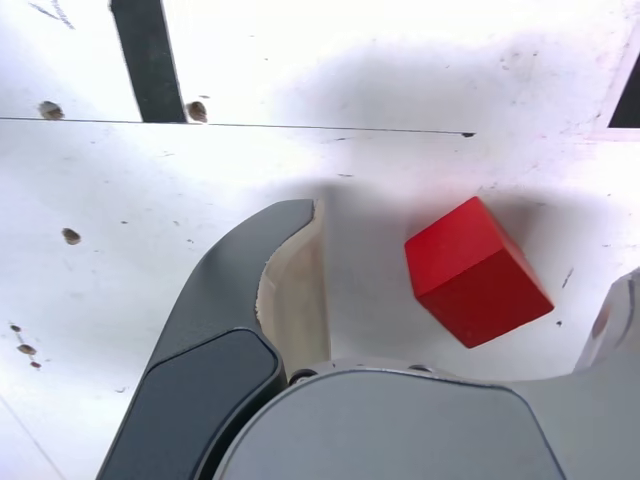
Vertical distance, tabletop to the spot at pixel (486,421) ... 12.8 cm
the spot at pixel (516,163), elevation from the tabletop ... 0.0 cm
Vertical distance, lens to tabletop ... 15.9 cm
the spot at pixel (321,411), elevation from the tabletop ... 12.7 cm
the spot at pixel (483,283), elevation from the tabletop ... 4.3 cm
